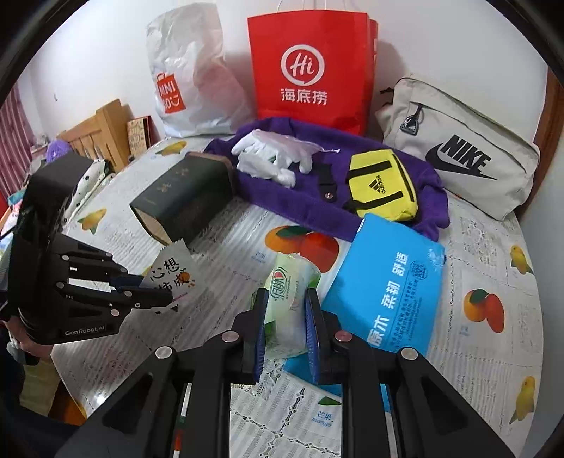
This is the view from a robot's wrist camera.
Query: Of the two, the soft green tissue pack at (291, 282) and the red paper bag at (310, 70), which is closest to the camera?
Result: The soft green tissue pack
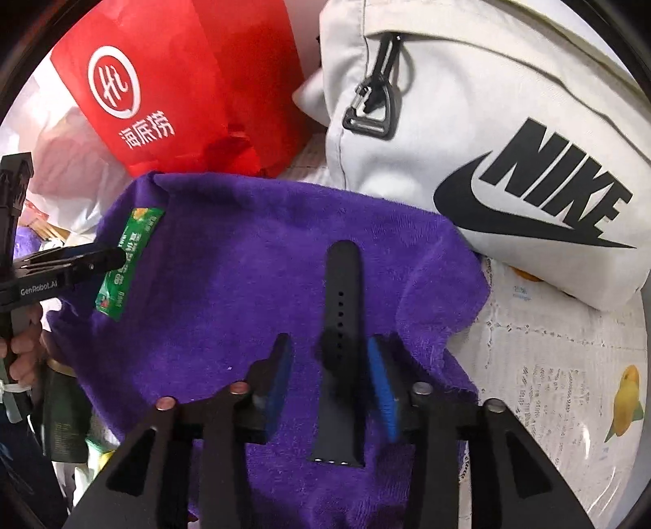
Query: Of the two, the black logo at (509, 163) and the surface at (192, 238), which is closest to the camera?
Result: The black logo at (509, 163)
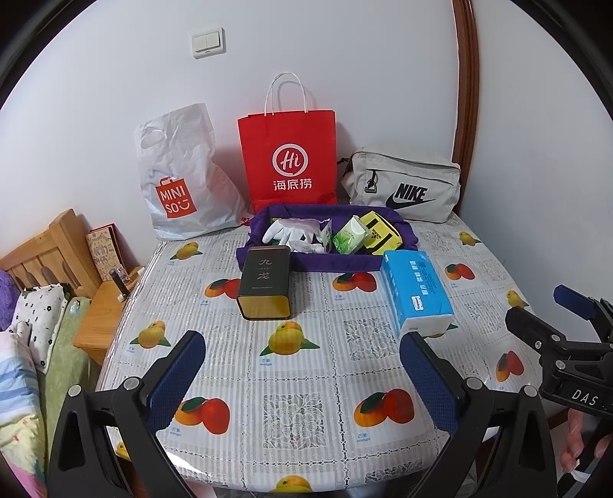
Query: Of the two, the white Miniso bag at (179, 184) and the table at (307, 383), which is closest to the camera?
Result: The table
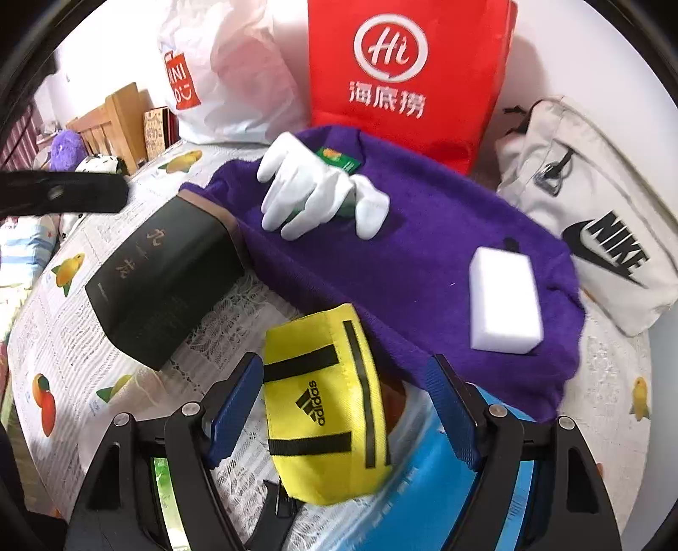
Query: Of the two, the white sponge block at (504, 301) and the blue pack at (424, 488), which is closest to the camera?
Result: The blue pack
